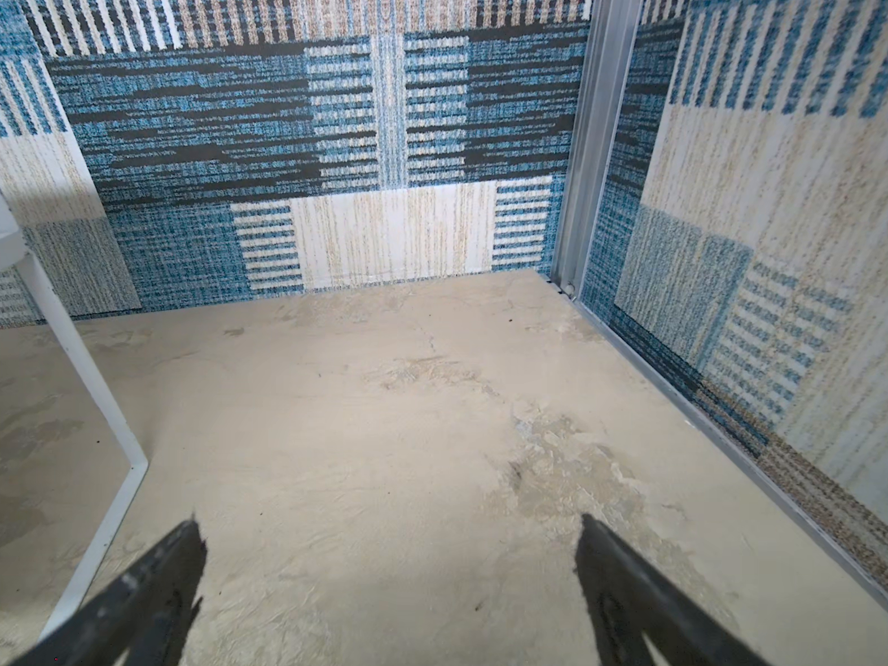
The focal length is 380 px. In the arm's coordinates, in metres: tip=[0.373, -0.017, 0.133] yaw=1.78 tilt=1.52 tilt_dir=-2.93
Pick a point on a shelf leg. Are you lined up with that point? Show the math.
Shelf leg: pixel (90, 372)
Going straight down, the gripper lands: below the picture
Error right in the picture ≈ -0.179 m
Error up in the picture ≈ 0.129 m
Picture right, in the arm's axes = (cos(yaw), sin(yaw)) = (cos(1.78), sin(1.78)) = (-0.208, 0.978)
Picture up, in the arm's axes = (-sin(yaw), cos(yaw)) = (-0.978, -0.208)
Move = error right × picture right + error up × picture up = -0.179 × (-0.208, 0.978) + 0.129 × (-0.978, -0.208) = (-0.089, -0.202) m
Target = tip + move = (0.373, -0.017) + (-0.089, -0.202) = (0.284, -0.219) m
Length of the move = √((-0.089)² + (-0.202)²) = 0.221 m
Lined up (within 0.02 m)? 0.221 ≥ 0.02, so no
